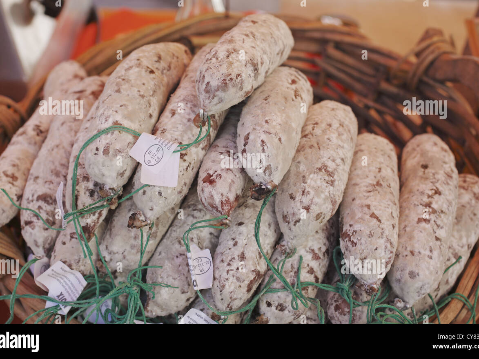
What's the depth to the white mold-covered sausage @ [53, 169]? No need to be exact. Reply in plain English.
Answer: Approximately 0.53 meters.
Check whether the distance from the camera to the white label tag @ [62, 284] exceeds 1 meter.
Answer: no
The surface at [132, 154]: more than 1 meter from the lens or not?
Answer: no
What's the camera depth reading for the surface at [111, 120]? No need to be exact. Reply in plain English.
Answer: It's 0.48 meters away.
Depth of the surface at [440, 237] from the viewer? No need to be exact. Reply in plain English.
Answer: That's 0.51 meters.
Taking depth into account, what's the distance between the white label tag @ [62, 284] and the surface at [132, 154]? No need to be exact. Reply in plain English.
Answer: Roughly 0.12 meters in a straight line.
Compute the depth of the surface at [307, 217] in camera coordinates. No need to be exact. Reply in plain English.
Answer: The camera is 0.48 meters from the surface at [307, 217].
